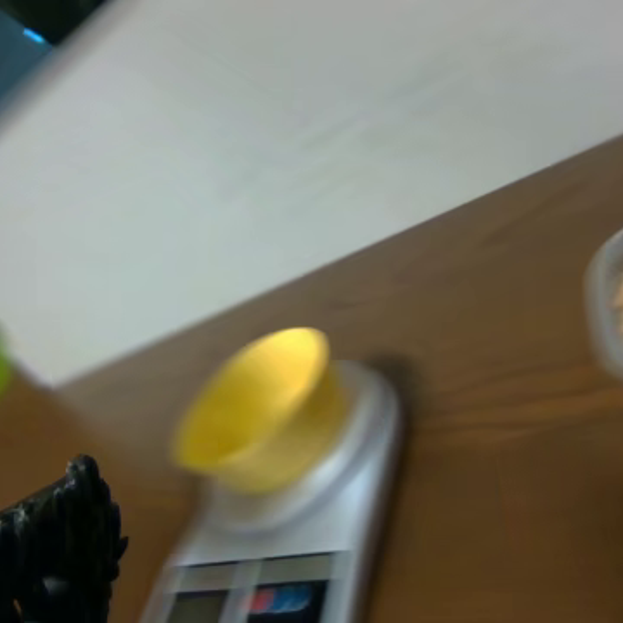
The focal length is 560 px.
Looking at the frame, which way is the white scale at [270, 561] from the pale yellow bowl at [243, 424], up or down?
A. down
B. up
A. down

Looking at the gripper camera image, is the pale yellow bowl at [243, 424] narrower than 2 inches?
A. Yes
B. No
B. No

